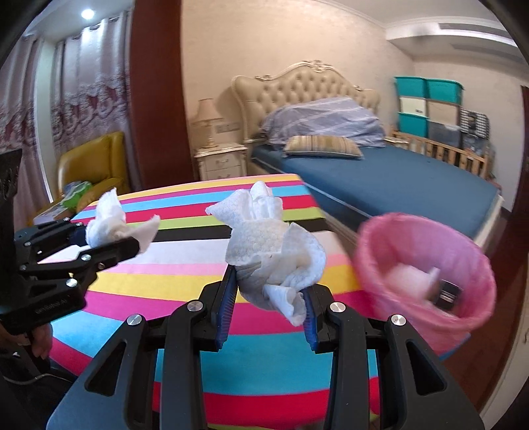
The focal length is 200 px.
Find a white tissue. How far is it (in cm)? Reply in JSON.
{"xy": [276, 257], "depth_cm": 9.6}
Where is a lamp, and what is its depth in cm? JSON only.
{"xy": [206, 114], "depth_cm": 168.9}
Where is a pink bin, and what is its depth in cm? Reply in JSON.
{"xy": [390, 239], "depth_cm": 29.6}
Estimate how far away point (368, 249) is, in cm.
22.8
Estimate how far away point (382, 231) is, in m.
0.274
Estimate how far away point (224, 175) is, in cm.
181.4
